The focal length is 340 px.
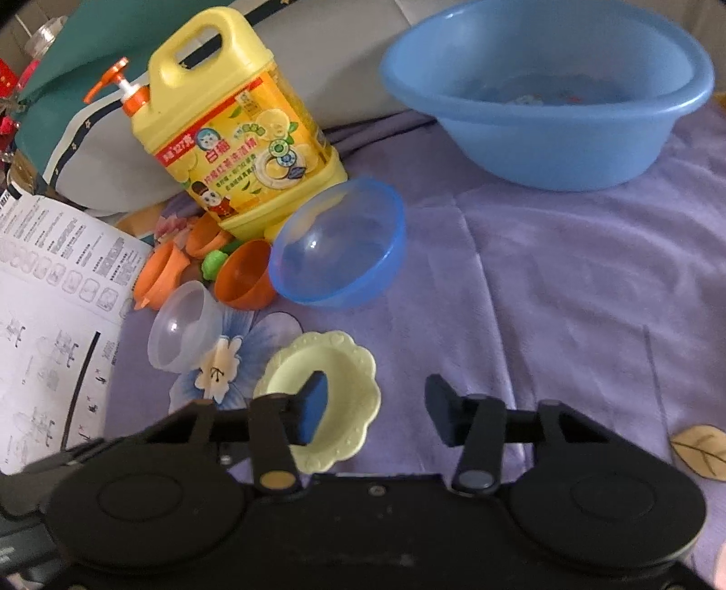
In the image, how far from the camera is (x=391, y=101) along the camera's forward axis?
0.32 metres

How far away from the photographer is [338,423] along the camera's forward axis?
194 mm

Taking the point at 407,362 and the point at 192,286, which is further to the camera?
the point at 192,286

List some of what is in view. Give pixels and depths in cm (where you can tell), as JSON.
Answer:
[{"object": "large blue basin", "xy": [544, 91], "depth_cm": 26.6}, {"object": "printed paper sheet", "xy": [49, 327]}]

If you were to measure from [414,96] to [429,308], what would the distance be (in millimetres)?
134

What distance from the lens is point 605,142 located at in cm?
14.3

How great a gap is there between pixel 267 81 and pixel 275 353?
0.709 ft

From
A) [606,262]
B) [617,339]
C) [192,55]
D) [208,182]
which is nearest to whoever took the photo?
[617,339]

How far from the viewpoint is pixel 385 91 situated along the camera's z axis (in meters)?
0.32

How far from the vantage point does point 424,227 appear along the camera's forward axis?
248mm

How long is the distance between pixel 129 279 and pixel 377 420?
0.55m

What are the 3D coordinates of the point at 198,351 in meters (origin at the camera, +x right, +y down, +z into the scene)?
(-0.151, 0.043, 0.256)

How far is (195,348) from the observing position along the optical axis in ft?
0.83

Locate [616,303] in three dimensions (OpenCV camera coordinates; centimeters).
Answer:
(13.7, 0.2, 15.6)

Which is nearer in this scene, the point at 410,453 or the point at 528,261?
the point at 410,453

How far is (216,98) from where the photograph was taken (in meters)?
0.21

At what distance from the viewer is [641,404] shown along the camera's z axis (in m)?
0.12

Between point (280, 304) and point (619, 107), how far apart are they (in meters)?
0.27
